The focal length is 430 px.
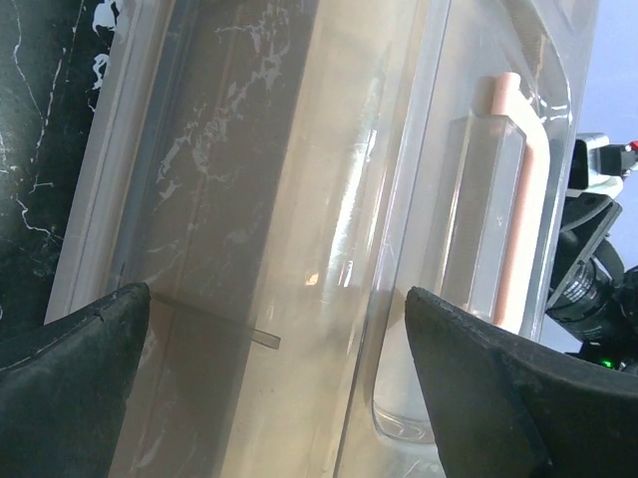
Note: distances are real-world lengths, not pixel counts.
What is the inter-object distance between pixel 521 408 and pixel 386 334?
70 millimetres

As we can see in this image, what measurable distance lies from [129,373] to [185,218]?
0.171ft

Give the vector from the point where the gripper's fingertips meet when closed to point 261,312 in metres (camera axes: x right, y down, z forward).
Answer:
(-0.001, 0.002, -0.025)

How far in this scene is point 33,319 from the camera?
0.24 m

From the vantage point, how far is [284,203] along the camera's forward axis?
12.6 cm

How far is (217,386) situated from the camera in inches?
4.94

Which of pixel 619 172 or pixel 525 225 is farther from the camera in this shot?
pixel 619 172

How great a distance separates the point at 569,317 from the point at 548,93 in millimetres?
217

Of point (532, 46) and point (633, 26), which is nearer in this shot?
point (532, 46)

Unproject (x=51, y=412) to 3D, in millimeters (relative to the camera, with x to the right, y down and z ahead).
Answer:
(-54, 35, 82)

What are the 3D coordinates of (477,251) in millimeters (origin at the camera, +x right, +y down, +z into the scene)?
(60, 5, 171)

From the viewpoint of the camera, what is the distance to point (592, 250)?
0.32m

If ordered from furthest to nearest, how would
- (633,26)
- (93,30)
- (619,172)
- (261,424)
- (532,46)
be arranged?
(633,26), (619,172), (93,30), (532,46), (261,424)

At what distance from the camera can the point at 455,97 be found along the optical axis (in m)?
0.17

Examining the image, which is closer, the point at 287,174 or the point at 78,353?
the point at 78,353

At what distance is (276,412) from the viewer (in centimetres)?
12.7

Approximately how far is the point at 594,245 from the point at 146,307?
0.30 meters

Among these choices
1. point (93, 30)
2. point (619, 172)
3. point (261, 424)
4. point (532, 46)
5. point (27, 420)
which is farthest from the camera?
point (619, 172)

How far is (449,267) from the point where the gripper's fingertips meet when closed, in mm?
69

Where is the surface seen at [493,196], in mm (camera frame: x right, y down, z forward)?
(68, -17, 174)

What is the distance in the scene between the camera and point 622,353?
0.37 m

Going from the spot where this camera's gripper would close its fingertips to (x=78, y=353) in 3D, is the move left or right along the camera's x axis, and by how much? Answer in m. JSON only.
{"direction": "left", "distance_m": 0.040}

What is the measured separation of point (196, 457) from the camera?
4.92 inches

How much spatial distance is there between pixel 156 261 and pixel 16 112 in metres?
0.16

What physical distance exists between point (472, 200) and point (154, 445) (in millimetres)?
144

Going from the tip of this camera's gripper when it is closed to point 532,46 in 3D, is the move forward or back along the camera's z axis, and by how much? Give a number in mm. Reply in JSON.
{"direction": "forward", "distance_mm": 54}

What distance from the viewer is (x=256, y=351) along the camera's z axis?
123 millimetres
